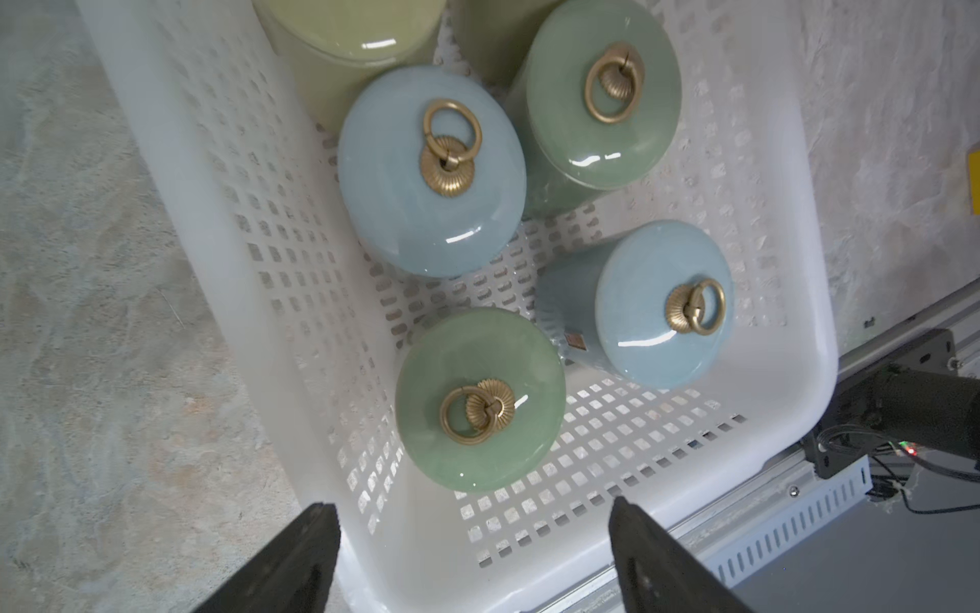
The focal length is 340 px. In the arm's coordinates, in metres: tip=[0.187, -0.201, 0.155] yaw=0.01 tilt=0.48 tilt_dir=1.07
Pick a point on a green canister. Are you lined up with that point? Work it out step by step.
Green canister: at (481, 377)
Spot straight below the gripper: (449, 440)
Offset right in the picture ≈ 0.013 m
Offset up in the picture ≈ 0.024 m
Picture right, in the arm's axes = (cos(yaw), sin(yaw)) = (cos(0.01), sin(0.01)) = (1.000, 0.010)
Picture up, in the arm's axes = (-sin(yaw), cos(yaw)) = (-0.010, 1.000)
Move = offset right × picture right + offset up × picture up = 0.013 × (1.000, 0.010) + 0.024 × (-0.010, 1.000) = (0.013, 0.024) m
Goal = tip + move = (0.187, -0.201) + (0.013, 0.024) = (0.200, -0.177) m
Length of the move = √(0.013² + 0.024²) = 0.027 m
Lined up (within 0.02 m)? 0.027 ≥ 0.02, so no
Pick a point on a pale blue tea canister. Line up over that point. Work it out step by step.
Pale blue tea canister: at (634, 299)
Spot straight below the gripper: (449, 440)
Offset right in the picture ≈ 0.093 m
Offset up in the picture ≈ 0.055 m
Picture right, in the arm's axes = (cos(yaw), sin(yaw)) = (cos(0.01), sin(0.01)) = (1.000, 0.010)
Picture up, in the arm's axes = (-sin(yaw), cos(yaw)) = (-0.010, 1.000)
Move = offset right × picture right + offset up × picture up = 0.093 × (1.000, 0.010) + 0.055 × (-0.010, 1.000) = (0.092, 0.056) m
Goal = tip + move = (0.187, -0.201) + (0.092, 0.056) = (0.279, -0.145) m
Length of the move = √(0.092² + 0.056²) = 0.108 m
Lined up to begin with (within 0.02 m)? 0.108 ≥ 0.02, so no
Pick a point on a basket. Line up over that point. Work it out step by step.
Basket: at (314, 315)
Spot straight below the gripper: (449, 440)
Offset right in the picture ≈ -0.057 m
Offset up in the picture ≈ 0.048 m
Picture right, in the arm's axes = (cos(yaw), sin(yaw)) = (cos(0.01), sin(0.01)) = (1.000, 0.010)
Picture up, in the arm's axes = (-sin(yaw), cos(yaw)) = (-0.010, 1.000)
Move = offset right × picture right + offset up × picture up = -0.057 × (1.000, 0.010) + 0.048 × (-0.010, 1.000) = (-0.057, 0.047) m
Goal = tip + move = (0.187, -0.201) + (-0.057, 0.047) = (0.130, -0.154) m
Length of the move = √((-0.057)² + 0.047²) = 0.074 m
Lined up to begin with (within 0.02 m)? 0.074 ≥ 0.02, so no
